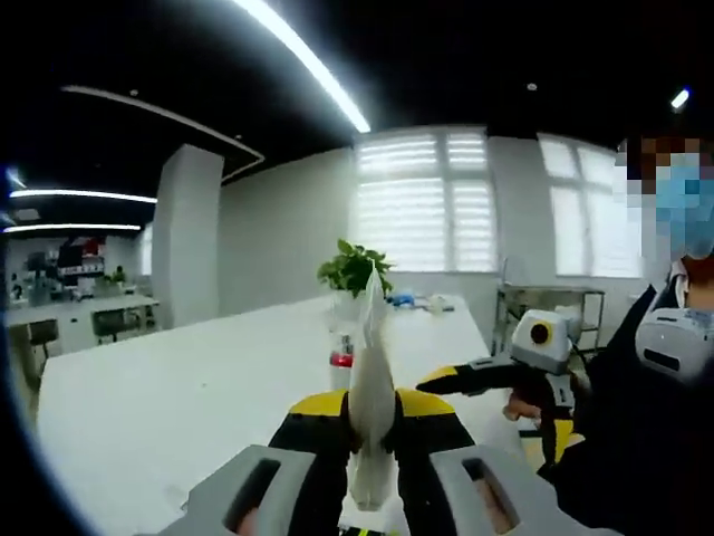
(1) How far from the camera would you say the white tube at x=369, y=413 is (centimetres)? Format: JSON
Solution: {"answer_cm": 8.7}
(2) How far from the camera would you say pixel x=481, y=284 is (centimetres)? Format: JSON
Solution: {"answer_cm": 230.7}
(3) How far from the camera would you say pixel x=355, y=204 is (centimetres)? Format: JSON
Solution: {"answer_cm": 264.3}
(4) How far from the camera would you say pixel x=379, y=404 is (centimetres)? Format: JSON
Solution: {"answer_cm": 8.9}
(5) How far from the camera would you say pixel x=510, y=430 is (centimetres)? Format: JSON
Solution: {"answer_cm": 25.4}
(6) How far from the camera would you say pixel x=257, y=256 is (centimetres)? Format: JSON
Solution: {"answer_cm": 305.8}
